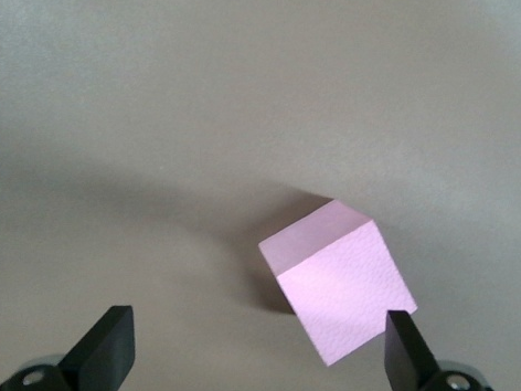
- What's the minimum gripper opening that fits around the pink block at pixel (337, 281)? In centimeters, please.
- 6.0 cm
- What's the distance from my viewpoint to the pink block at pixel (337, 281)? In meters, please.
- 0.226 m
